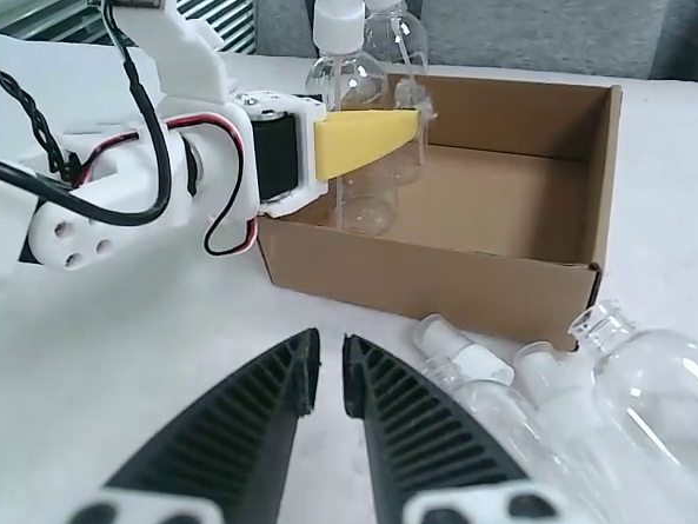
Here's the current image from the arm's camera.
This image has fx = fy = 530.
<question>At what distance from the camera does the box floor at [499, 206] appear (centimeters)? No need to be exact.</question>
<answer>30 cm.</answer>
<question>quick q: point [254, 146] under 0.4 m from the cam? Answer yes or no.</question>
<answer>Yes.</answer>
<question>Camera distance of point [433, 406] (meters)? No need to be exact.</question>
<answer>0.10 m.</answer>
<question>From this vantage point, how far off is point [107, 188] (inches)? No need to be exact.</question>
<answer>6 in.</answer>
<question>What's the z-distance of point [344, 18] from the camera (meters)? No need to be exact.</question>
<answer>0.22 m.</answer>
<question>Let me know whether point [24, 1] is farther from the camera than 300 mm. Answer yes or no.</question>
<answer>Yes.</answer>
